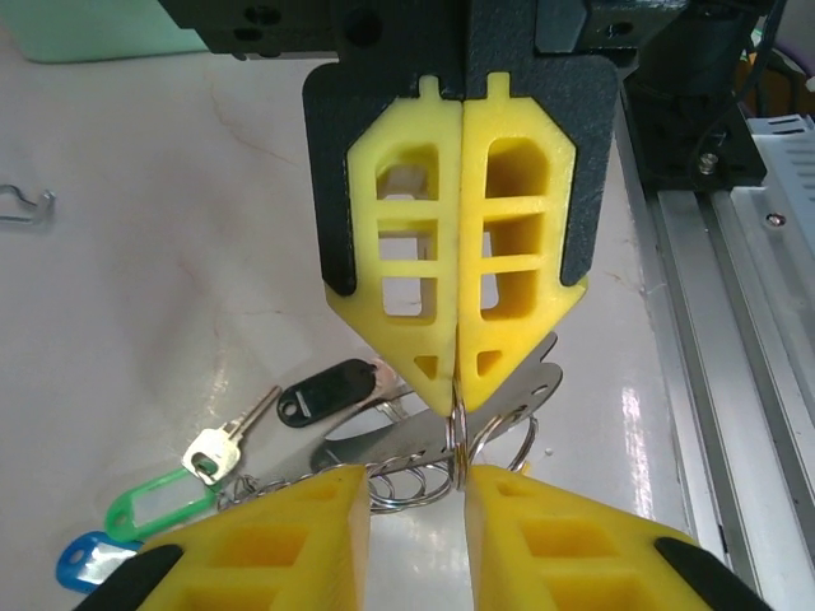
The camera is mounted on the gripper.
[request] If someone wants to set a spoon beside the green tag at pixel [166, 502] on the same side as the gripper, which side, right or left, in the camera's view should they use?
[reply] right
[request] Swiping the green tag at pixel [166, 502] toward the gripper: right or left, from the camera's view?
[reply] right
